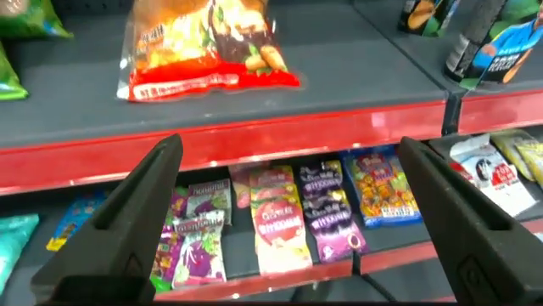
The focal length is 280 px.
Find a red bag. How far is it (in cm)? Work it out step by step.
Pixel: (204, 52)
Endpoints: (123, 51), (280, 51)
Apparent span = 280 - 123 = 157 px
True span ~ 16.5 cm
Depth = focal length * true span / apparent span = 280 * 16.5 / 157 = 29.4 cm
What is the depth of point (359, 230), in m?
0.632
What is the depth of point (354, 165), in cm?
72.6
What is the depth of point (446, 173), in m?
0.102
